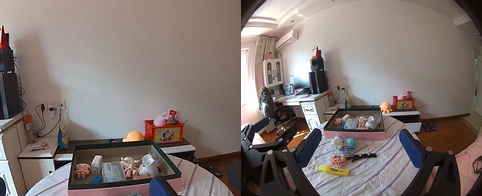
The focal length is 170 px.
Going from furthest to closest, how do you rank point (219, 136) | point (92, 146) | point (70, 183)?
point (219, 136)
point (92, 146)
point (70, 183)

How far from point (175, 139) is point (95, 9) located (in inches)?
54.51

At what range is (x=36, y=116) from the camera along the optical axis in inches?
57.31

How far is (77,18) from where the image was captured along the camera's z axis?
4.817ft

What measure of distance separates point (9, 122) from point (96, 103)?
0.77 meters

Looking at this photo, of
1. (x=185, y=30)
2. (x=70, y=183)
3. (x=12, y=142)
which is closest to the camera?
(x=70, y=183)

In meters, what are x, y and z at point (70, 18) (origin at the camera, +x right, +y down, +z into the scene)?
(-0.411, -0.748, 1.458)

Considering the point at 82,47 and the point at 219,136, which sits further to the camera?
the point at 219,136

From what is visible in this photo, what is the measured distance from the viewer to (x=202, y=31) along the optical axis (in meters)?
1.69

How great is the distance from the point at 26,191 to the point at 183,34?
6.921ft

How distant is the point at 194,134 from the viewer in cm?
176.6

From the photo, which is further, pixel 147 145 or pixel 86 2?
pixel 86 2

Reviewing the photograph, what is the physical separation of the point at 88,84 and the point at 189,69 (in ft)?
3.38

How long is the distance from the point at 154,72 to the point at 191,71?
427 mm

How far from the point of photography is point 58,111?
1494 mm

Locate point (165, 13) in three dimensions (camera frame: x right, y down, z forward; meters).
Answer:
(0.501, -0.869, 1.603)

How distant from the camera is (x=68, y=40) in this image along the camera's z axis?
147.1cm

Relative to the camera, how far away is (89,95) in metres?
1.54

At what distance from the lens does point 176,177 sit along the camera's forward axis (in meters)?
0.38

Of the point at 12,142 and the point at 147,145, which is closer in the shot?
the point at 147,145

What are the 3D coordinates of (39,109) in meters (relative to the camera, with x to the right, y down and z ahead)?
(-0.736, 0.095, 1.457)

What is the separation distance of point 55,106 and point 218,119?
1788mm

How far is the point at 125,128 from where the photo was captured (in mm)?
1625
